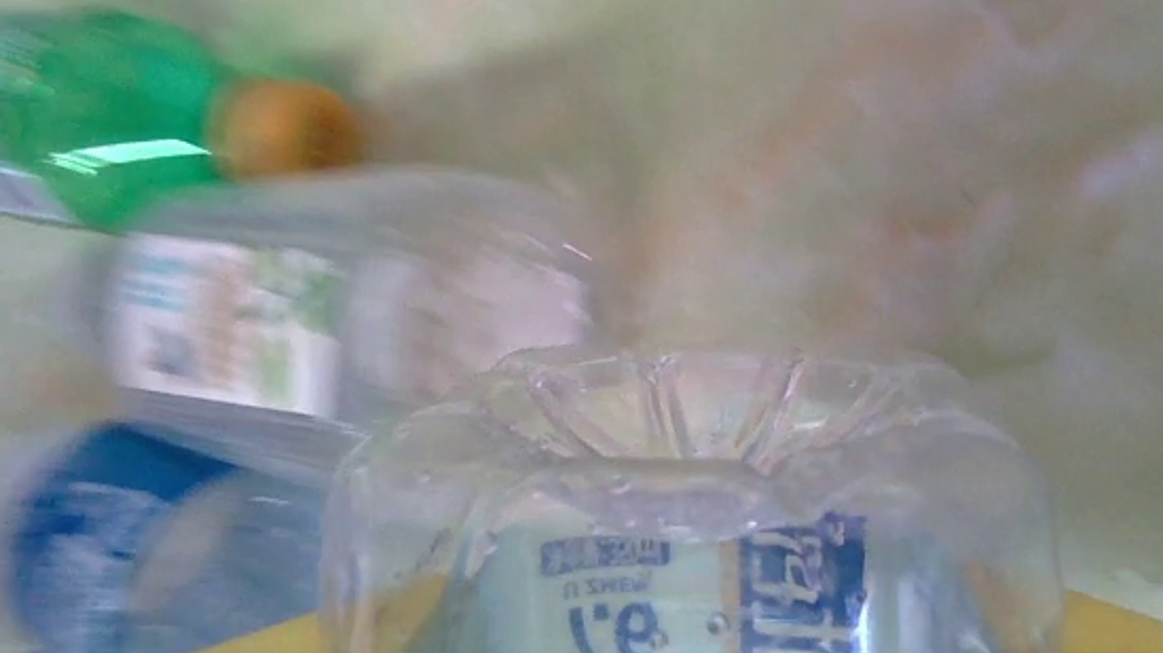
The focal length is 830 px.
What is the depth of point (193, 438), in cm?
16.1
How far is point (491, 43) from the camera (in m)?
0.199
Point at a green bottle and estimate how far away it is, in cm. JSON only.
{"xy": [119, 108], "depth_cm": 20.1}
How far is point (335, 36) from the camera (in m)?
0.225
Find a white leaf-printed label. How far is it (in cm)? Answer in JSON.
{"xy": [218, 320], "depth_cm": 14.7}
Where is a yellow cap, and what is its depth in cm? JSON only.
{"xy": [280, 127], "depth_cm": 19.5}
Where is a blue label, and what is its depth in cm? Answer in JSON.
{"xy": [96, 514], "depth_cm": 17.5}
